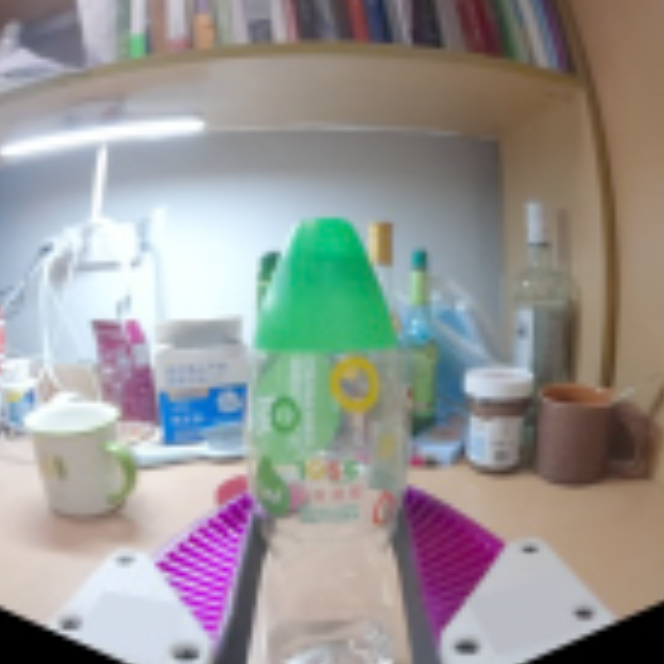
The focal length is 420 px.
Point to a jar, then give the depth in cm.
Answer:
[501, 414], 41.6 cm

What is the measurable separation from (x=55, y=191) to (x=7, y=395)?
0.47m

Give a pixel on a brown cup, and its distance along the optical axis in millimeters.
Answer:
(584, 428), 359 millimeters

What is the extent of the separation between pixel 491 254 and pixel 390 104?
1.307 feet

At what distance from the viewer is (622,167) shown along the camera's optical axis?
38.6 centimetres

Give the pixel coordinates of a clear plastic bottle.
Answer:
(332,390)

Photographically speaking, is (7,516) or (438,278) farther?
(438,278)

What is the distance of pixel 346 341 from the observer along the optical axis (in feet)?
0.37

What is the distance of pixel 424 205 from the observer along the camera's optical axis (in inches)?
30.49

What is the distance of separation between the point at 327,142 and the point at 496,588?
78.7 cm

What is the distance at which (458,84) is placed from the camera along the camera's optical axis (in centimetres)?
44.0

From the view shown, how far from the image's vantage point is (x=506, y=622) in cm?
6.3

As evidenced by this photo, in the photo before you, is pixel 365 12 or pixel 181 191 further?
pixel 181 191

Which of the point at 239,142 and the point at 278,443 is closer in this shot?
the point at 278,443

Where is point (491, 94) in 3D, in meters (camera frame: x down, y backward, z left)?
(-0.307, -0.460, -0.209)

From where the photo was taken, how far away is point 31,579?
0.688 ft

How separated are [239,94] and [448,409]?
0.51 meters

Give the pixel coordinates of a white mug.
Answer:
[84,458]

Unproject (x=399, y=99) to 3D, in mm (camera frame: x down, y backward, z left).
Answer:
(-309, -501, -92)

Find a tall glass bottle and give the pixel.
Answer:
(540, 288)

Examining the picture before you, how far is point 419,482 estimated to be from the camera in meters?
0.42

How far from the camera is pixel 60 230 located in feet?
2.34
